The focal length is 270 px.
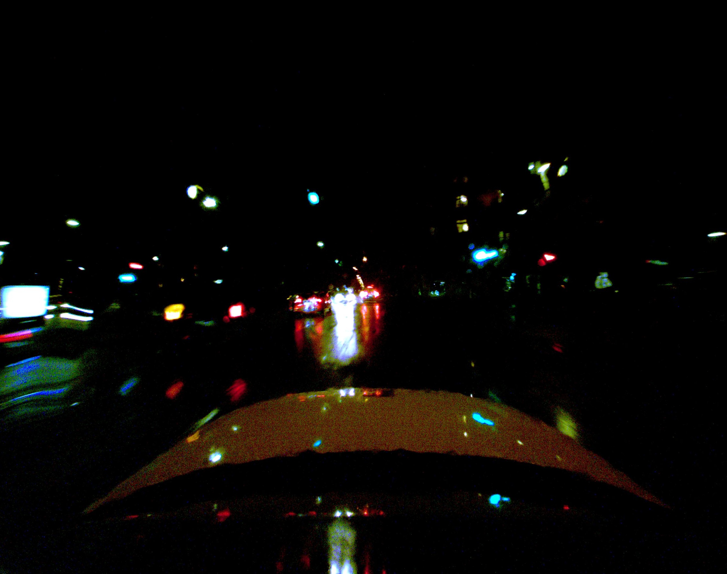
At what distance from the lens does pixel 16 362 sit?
16.0 feet

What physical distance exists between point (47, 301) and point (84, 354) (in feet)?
46.0

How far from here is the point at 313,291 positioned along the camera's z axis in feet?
54.1

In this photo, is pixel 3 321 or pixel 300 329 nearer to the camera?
pixel 3 321

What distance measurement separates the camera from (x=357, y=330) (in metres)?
8.84

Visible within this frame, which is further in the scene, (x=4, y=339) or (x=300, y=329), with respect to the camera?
(x=300, y=329)

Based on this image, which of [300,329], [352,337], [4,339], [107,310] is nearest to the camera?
[4,339]

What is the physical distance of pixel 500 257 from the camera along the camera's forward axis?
121 feet

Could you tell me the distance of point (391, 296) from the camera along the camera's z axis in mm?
52022

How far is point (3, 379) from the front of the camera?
4643mm

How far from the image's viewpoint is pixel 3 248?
12131mm

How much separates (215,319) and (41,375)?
3.09 metres

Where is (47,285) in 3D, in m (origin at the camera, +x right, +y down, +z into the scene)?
(-18.51, 0.02, 15.68)

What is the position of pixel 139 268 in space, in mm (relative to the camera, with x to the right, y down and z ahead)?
(-10587, -793, 12557)

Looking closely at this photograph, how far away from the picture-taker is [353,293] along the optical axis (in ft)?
121

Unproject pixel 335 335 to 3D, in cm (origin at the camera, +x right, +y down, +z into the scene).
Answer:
(-100, 151, 832)

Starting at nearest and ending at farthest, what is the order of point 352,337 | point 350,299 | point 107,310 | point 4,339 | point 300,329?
point 4,339 → point 352,337 → point 107,310 → point 300,329 → point 350,299

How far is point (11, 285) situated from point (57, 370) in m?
15.7

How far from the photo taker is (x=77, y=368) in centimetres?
574

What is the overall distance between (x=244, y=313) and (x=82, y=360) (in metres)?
3.71

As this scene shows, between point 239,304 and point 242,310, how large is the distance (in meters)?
0.17

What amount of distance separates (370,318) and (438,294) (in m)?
29.5
